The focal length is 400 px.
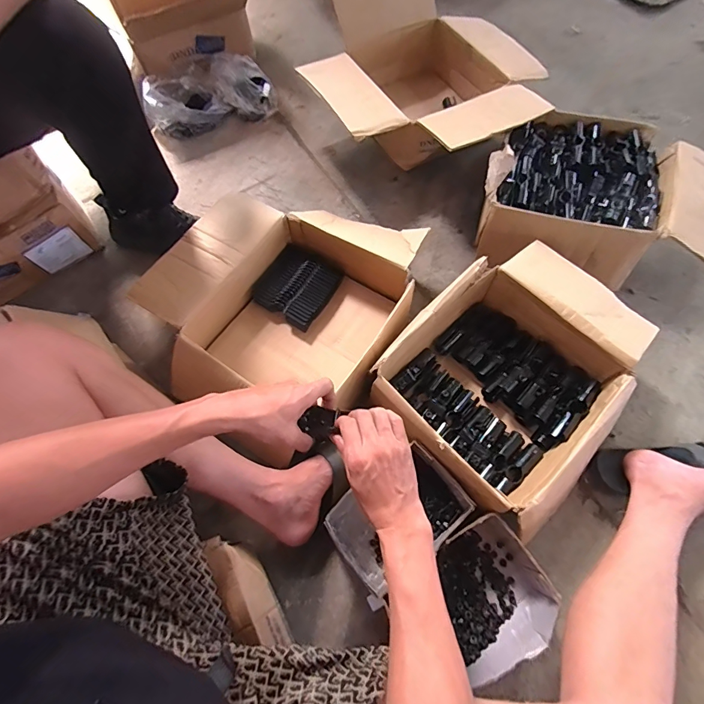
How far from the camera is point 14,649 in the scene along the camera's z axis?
0.899ft

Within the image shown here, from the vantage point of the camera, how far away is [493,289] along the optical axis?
0.744 m

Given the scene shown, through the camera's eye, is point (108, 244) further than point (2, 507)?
Yes

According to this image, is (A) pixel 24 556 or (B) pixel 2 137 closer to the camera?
(A) pixel 24 556

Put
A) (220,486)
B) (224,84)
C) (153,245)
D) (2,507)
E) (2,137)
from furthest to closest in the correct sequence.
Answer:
(224,84) → (153,245) → (2,137) → (220,486) → (2,507)

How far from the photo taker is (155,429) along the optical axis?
380 millimetres

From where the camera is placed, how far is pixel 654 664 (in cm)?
43.5

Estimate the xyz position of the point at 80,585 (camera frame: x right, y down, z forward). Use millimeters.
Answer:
(-272, 233, 397)

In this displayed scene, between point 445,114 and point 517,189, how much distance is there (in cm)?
22.5

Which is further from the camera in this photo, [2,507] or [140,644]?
[140,644]

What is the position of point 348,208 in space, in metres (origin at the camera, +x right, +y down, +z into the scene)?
(-0.009, -0.346, 0.957)

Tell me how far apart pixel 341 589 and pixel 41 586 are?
15.91 inches

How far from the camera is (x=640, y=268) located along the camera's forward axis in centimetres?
84.6

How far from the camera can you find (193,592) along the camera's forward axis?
46.6cm

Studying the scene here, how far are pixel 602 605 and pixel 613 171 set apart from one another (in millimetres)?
797

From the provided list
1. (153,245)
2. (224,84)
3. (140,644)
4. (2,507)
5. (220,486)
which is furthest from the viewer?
(224,84)

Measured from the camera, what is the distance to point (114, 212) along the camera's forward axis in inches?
32.54

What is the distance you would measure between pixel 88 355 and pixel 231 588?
0.350 m

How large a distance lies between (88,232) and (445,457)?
2.831ft

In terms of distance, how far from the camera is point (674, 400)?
2.399 ft

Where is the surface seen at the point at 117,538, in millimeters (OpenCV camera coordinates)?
(-257, 204, 434)

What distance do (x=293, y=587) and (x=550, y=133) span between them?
1036 mm

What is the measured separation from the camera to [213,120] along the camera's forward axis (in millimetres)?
1070
